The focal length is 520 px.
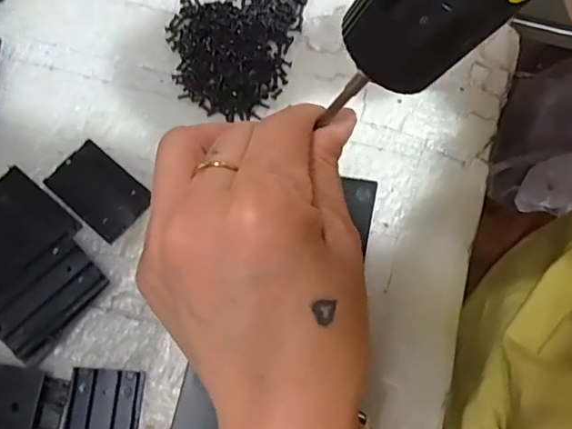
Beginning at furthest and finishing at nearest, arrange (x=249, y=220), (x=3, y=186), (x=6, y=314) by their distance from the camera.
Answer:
1. (x=3, y=186)
2. (x=6, y=314)
3. (x=249, y=220)

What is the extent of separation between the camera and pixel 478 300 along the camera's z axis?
0.36 meters

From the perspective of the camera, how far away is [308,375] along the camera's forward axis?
0.507 ft

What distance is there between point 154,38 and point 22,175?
0.11 meters

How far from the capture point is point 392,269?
0.28 m

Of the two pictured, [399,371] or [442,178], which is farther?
[442,178]

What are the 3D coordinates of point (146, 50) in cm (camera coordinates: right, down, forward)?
(-8.4, -10.0, 31.3)

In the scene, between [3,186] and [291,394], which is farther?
[3,186]

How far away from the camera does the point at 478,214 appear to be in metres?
0.29

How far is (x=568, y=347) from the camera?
23.6 cm

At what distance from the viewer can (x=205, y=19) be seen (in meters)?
0.32

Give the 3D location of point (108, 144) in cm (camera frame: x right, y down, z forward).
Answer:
(-10.2, -4.1, 29.6)

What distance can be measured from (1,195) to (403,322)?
226mm

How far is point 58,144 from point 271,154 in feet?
0.63

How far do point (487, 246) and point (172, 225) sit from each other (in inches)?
12.63

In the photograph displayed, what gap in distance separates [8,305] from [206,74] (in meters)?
0.17

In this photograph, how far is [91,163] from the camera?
11.34 inches

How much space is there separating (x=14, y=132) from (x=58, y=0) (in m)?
0.09

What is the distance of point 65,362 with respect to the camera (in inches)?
10.07

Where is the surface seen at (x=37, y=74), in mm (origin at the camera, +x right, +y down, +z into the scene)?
(-149, -84, 306)

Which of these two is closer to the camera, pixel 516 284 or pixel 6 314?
pixel 6 314

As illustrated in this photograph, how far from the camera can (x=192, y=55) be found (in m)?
0.31

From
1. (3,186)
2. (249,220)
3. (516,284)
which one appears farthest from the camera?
(516,284)
